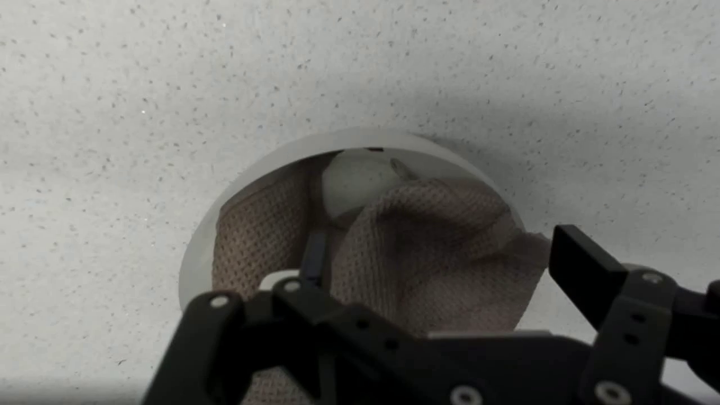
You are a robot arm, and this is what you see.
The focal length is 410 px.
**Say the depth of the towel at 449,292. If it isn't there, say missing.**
253 mm

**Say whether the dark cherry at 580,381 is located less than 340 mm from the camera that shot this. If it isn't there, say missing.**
missing

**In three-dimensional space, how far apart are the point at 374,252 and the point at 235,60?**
141 mm

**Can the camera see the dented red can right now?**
Nope

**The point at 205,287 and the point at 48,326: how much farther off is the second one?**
101 mm

